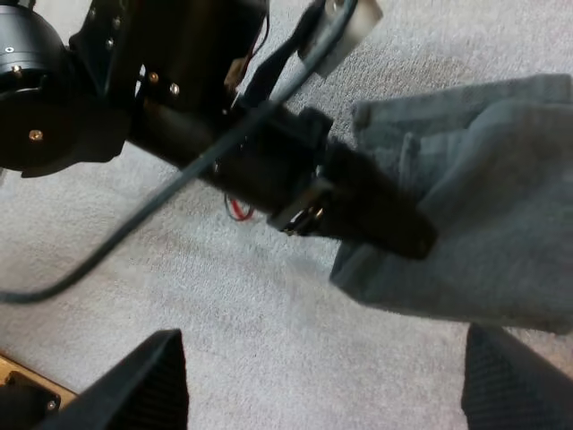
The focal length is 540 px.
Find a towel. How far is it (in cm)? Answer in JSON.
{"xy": [483, 224], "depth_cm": 32.6}
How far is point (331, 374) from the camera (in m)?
0.38
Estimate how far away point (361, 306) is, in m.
0.38
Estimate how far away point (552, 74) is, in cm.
35.6
